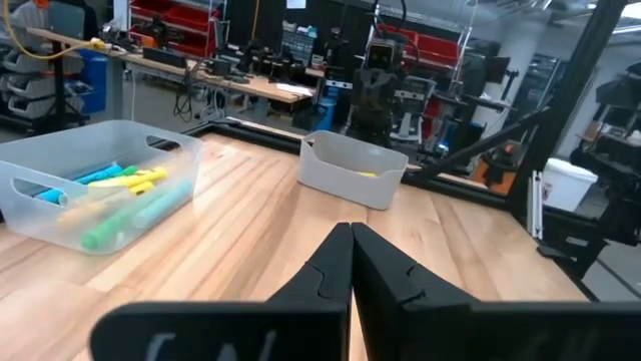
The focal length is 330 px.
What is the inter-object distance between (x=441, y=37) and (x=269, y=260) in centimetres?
411.9

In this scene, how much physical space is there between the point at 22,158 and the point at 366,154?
0.530 m

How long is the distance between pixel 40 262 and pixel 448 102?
3.815m

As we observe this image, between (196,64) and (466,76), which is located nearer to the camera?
(196,64)

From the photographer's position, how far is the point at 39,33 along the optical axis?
216.8cm

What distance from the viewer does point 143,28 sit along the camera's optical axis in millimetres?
2465

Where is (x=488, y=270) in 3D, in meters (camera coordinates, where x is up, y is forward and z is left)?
(-0.129, 0.482, -0.247)

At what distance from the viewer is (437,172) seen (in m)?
0.756

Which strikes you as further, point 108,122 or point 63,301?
point 108,122

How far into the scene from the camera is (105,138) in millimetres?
455

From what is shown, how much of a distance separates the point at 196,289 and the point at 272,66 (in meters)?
2.476

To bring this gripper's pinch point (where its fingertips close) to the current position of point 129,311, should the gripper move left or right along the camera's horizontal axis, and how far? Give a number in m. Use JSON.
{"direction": "left", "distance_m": 0.031}

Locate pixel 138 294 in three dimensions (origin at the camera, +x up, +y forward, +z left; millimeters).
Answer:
(-102, 298, 171)

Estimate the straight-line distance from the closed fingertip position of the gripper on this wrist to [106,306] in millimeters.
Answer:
273

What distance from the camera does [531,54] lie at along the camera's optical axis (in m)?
3.682

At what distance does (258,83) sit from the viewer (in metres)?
2.209

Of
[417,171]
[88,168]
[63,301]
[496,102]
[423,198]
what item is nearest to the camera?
[63,301]

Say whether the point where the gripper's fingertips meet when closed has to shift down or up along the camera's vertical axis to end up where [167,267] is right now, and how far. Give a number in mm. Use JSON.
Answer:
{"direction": "down", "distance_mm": 69}

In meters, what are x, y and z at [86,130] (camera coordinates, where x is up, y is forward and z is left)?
(0.069, 0.421, 0.311)

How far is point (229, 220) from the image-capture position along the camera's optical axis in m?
0.448

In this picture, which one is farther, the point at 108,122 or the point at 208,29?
the point at 208,29

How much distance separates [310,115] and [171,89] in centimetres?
261.0

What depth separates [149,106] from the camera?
10.839 feet

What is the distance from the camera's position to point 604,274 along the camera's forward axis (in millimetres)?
713

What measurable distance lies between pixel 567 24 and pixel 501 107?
1.225 m

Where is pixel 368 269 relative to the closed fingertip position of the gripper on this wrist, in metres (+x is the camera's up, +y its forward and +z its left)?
(-0.002, -0.030, -0.001)

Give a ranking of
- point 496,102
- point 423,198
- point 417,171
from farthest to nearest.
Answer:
point 496,102, point 417,171, point 423,198
